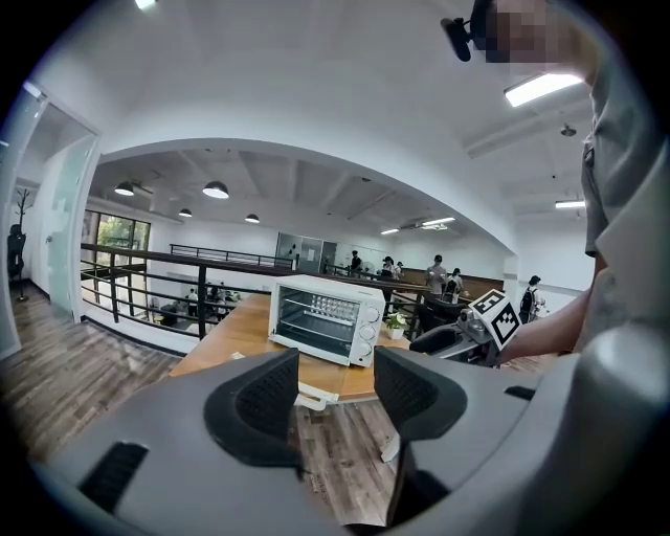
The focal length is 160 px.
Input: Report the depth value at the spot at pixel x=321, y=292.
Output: 55.3 cm
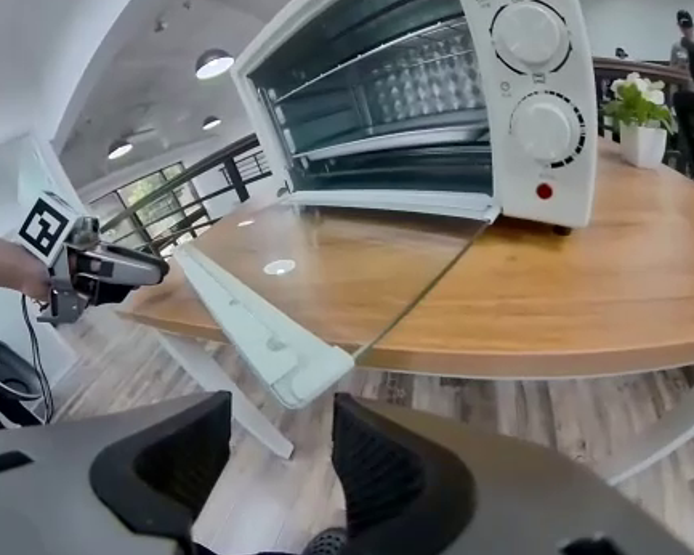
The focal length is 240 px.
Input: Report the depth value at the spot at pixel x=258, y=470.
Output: 72.8 cm
